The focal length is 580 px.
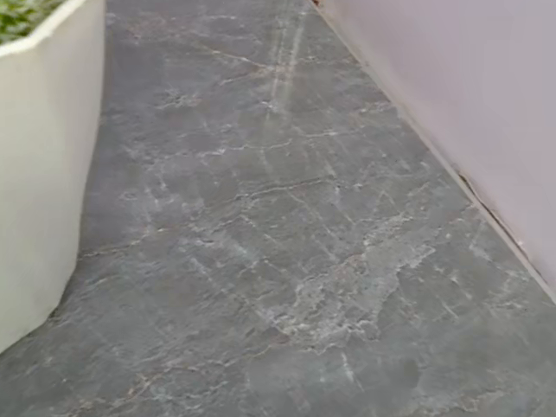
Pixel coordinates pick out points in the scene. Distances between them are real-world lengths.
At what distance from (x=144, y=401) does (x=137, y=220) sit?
84mm

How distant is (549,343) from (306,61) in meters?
0.224

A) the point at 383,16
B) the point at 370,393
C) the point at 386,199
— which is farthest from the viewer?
the point at 383,16

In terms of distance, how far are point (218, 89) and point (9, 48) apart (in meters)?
0.230

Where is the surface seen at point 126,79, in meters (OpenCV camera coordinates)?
(-0.083, -0.067, 0.340)

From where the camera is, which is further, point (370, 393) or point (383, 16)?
point (383, 16)

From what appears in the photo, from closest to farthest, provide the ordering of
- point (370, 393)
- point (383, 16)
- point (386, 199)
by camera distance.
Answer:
point (370, 393) → point (386, 199) → point (383, 16)

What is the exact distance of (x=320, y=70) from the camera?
0.389m

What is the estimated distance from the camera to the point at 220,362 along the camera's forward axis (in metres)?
0.228

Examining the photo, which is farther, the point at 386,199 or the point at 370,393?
the point at 386,199

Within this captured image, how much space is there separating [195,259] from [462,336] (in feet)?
0.414

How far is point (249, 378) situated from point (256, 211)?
0.087 m

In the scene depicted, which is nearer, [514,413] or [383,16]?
[514,413]

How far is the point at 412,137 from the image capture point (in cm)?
35.7

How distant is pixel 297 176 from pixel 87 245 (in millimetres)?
113

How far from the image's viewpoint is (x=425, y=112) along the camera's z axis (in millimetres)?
436

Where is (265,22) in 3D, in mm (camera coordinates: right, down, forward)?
(-7, -119, 414)

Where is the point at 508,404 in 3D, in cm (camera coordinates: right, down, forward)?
(10.2, 8.1, 24.5)

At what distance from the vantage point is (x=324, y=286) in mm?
264

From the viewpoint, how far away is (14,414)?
0.653 feet

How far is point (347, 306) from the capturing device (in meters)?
0.258

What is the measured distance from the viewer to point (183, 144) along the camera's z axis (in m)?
0.312

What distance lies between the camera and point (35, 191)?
0.159 metres
